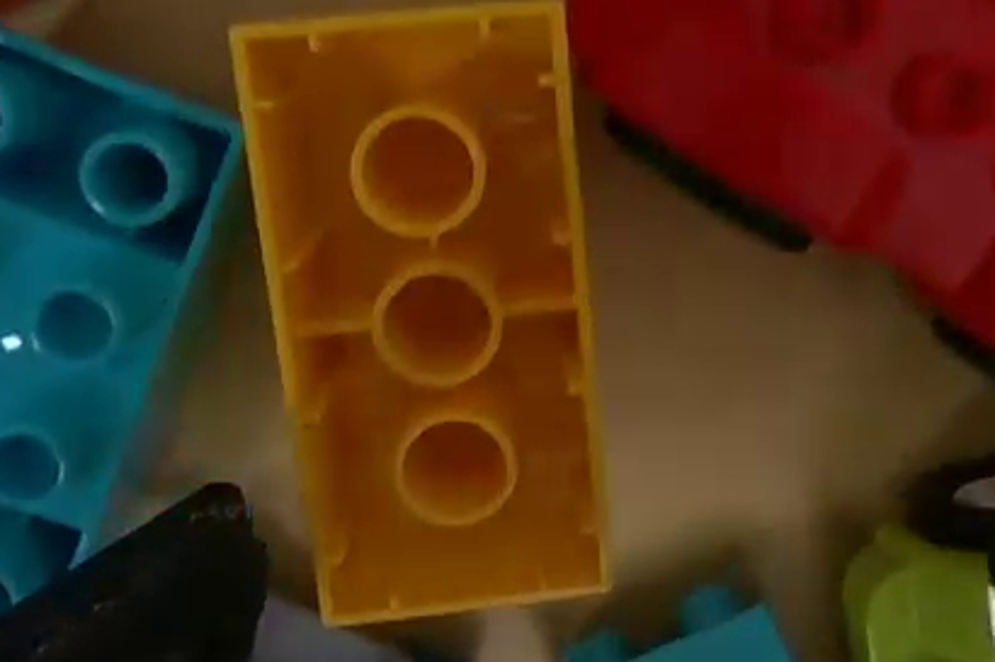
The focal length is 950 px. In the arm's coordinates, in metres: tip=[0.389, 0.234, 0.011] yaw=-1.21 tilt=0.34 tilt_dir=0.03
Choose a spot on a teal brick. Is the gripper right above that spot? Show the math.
Teal brick: pixel (6, 311)
Spot straight below the gripper: (616, 505)
Error right in the picture ≈ -0.062 m
Error up in the picture ≈ 0.023 m
Picture right, in the arm's axes = (cos(yaw), sin(yaw)) = (cos(-1.21), sin(-1.21)) = (0.353, -0.936)
Picture up, in the arm's axes = (-sin(yaw), cos(yaw)) = (0.936, 0.353)
Move = error right * picture right + error up * picture up = -0.062 * (0.353, -0.936) + 0.023 * (0.936, 0.353) = (0.000, 0.066) m
Target = tip + move = (0.389, 0.234) + (0.000, 0.066) = (0.389, 0.300) m
Distance to move = sqrt(0.000^2 + 0.066^2) = 0.066 m
Lined up (within 0.02 m)? 0.066 >= 0.02, so no
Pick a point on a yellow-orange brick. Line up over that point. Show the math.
Yellow-orange brick: pixel (435, 311)
Spot straight below the gripper: (616, 505)
Error right in the picture ≈ -0.019 m
Error up in the picture ≈ 0.021 m
Picture right, in the arm's axes = (cos(yaw), sin(yaw)) = (cos(-1.21), sin(-1.21)) = (0.353, -0.936)
Picture up, in the arm's axes = (-sin(yaw), cos(yaw)) = (0.936, 0.353)
Move = error right * picture right + error up * picture up = -0.019 * (0.353, -0.936) + 0.021 * (0.936, 0.353) = (0.013, 0.025) m
Target = tip + move = (0.389, 0.234) + (0.013, 0.025) = (0.402, 0.259) m
Distance to move = sqrt(0.013^2 + 0.025^2) = 0.028 m
Lined up before the move (within 0.02 m)? 0.028 >= 0.02, so no
